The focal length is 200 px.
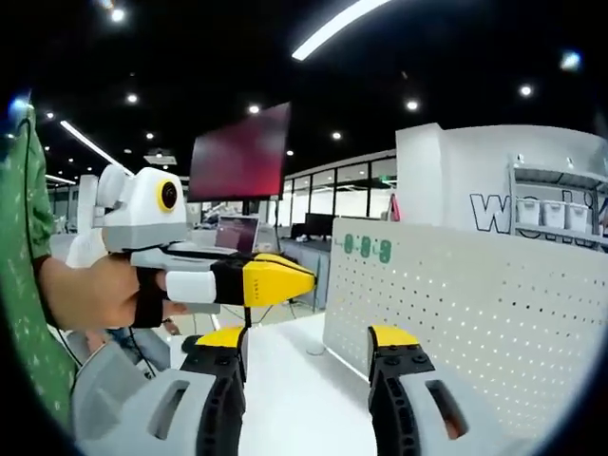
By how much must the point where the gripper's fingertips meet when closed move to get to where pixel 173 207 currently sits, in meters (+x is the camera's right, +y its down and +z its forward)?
(-0.125, -0.079, 0.015)

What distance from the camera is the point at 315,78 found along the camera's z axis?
2065mm

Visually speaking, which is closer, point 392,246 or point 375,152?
point 392,246

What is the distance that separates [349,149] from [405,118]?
1.782 meters

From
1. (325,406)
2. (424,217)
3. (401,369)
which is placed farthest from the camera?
(424,217)

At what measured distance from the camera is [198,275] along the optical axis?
105mm

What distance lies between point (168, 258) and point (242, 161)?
65.7 cm

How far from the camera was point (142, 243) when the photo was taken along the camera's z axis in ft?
0.353

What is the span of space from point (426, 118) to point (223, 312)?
3.932 m

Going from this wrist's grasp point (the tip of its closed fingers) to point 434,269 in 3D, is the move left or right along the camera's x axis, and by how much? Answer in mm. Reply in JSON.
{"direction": "right", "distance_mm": 193}

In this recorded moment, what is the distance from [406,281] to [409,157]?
268.2 centimetres

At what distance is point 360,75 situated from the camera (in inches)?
75.48

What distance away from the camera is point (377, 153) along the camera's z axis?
3.672m

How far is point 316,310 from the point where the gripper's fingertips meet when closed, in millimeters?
2426

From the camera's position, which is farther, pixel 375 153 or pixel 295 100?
pixel 375 153

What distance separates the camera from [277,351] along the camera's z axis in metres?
0.489

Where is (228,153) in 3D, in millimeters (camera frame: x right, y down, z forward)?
(-319, -333, 723)

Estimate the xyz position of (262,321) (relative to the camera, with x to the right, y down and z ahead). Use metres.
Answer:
(-0.487, 0.945, 2.026)

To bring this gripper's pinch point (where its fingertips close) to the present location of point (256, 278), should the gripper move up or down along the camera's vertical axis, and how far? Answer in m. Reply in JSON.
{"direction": "up", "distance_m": 0.029}

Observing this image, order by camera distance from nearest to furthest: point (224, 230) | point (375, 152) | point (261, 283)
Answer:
point (261, 283) → point (224, 230) → point (375, 152)

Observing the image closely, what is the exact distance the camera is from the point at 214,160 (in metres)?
0.772

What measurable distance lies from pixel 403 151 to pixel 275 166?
2.558 m

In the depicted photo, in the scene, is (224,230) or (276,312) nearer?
(224,230)

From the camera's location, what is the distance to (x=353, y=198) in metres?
4.361

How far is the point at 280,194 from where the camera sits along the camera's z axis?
620mm

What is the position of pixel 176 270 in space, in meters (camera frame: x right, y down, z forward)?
(-0.079, 0.021, 0.102)

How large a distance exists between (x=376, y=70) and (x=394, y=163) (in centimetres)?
194.8
